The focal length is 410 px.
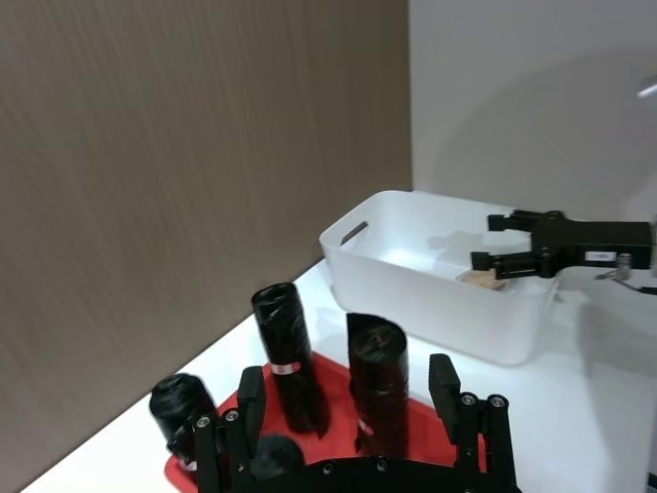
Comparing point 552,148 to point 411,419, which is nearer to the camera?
point 411,419

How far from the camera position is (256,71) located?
0.53 m

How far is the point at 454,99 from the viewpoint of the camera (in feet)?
2.58

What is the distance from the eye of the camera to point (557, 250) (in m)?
0.36

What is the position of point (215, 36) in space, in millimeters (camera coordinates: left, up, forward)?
(137, 242, 476)

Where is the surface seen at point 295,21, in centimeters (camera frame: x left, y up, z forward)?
(4.9, 30.7, 56.3)

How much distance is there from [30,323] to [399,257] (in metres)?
0.52

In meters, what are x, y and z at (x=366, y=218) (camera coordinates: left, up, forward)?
(-0.060, 0.036, 0.658)

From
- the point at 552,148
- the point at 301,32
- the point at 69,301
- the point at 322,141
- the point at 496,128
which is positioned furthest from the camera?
the point at 496,128

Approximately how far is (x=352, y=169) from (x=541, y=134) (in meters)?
0.34

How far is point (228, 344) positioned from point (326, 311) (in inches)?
5.96

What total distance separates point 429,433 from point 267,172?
0.40m

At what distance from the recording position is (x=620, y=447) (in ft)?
1.27

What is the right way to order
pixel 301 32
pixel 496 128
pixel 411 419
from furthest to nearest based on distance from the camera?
pixel 496 128
pixel 301 32
pixel 411 419

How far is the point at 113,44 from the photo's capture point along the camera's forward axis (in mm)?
396

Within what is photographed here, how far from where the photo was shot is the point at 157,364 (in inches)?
20.50

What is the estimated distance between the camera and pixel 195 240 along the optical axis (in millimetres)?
522

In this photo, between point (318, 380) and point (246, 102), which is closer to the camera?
point (318, 380)

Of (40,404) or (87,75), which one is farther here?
(40,404)

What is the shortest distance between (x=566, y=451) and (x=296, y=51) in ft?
1.91

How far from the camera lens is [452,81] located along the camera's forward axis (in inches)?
30.45

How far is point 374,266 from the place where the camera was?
1.674 ft

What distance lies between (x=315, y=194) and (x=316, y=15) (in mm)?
269
